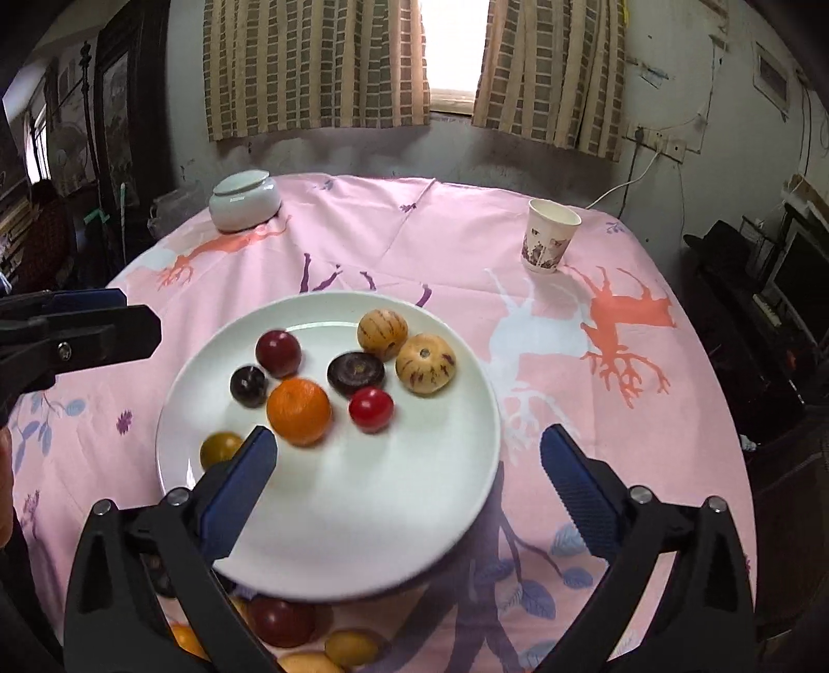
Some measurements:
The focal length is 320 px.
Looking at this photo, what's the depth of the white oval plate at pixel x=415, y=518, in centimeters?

17.6 centimeters

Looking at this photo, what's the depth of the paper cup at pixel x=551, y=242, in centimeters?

35.2 centimeters

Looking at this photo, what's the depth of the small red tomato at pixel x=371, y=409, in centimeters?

20.9 centimeters

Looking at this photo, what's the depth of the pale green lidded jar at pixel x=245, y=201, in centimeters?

44.7 centimeters

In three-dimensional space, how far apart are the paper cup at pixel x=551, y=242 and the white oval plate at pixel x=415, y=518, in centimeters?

33.5 centimeters

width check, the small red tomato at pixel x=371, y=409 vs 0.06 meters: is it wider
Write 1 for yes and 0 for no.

0

